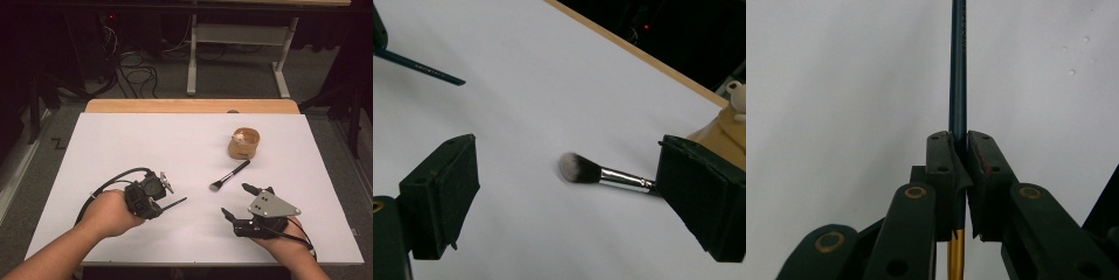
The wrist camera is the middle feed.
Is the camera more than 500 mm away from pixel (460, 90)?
No

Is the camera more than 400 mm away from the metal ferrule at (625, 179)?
No

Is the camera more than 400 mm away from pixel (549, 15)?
Yes

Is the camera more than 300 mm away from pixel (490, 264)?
No

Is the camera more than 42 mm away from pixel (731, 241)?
Yes

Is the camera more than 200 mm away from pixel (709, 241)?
No

